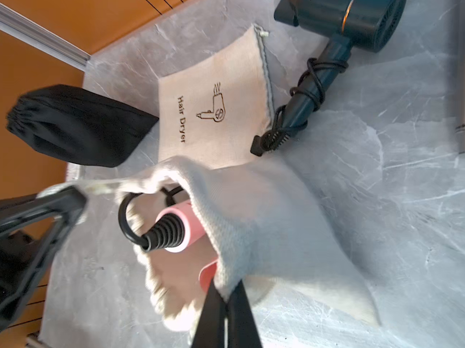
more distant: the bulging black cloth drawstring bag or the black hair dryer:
The bulging black cloth drawstring bag
